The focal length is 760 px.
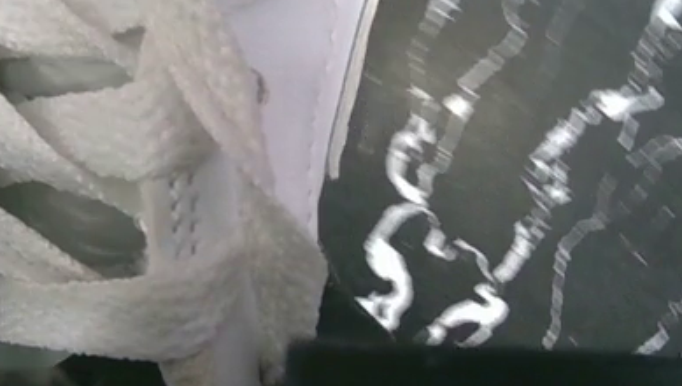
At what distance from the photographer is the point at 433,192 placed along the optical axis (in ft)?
0.958

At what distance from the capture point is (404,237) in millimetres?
301

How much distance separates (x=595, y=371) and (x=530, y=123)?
0.254 m

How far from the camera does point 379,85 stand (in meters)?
0.271

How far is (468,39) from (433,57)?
0.013 metres

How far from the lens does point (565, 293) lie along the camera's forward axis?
12.45 inches

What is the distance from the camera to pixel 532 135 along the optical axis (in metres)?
0.282

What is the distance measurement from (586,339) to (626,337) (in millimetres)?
17

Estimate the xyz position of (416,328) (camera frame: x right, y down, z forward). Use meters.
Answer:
(0.031, 0.056, 0.322)

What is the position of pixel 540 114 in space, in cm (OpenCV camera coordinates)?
(7.2, -2.8, 27.8)

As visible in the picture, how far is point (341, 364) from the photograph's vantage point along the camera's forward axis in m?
0.034

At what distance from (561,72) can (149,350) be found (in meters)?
0.223

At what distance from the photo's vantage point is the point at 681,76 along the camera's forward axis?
0.897ft

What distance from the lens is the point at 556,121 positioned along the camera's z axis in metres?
0.280

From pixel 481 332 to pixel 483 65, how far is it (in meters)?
0.117

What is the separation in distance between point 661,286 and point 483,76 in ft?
0.395

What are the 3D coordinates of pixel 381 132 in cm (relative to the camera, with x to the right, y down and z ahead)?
(1.4, -2.2, 28.0)

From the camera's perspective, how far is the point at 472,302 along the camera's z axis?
0.317 metres
